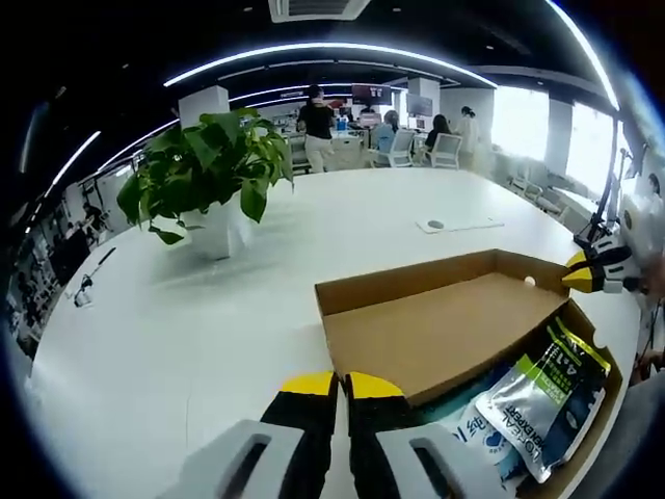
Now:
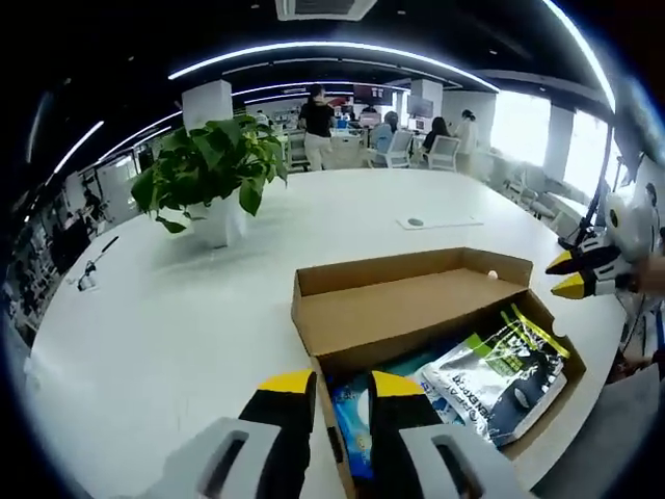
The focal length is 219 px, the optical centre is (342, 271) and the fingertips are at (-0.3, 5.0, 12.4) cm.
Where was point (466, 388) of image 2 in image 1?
[520, 418]
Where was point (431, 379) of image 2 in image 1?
[485, 413]
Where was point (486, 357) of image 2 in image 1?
[537, 379]
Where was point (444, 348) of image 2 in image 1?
[496, 376]
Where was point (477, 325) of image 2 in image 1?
[527, 346]
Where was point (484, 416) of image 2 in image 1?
[538, 445]
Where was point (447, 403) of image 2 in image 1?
[502, 437]
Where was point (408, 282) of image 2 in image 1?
[441, 292]
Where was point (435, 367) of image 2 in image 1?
[489, 398]
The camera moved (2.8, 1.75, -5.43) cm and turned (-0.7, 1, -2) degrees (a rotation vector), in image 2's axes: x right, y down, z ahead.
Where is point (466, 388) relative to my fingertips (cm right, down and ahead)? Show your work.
Match in image 1: (520, 418)
Lens distortion: too large to triangulate
Depth by eye ≈ 16.7 cm
Right of the camera ≈ 12.1 cm
Down from the camera ≈ 11.4 cm
From the fingertips = (right, down, depth) - fingertips = (12.1, 11.4, 16.7) - (-0.3, 5.0, 12.4) = (12.4, 6.4, 4.3) cm
Between the fingers? no
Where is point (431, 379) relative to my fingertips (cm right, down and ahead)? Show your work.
Match in image 1: (485, 413)
Lens distortion: too large to triangulate
Depth by eye ≈ 18.8 cm
Right of the camera ≈ 9.0 cm
Down from the camera ≈ 10.9 cm
From the fingertips = (right, down, depth) - fingertips = (9.0, 10.9, 18.8) - (-0.3, 5.0, 12.4) = (9.3, 5.9, 6.4) cm
Between the fingers? no
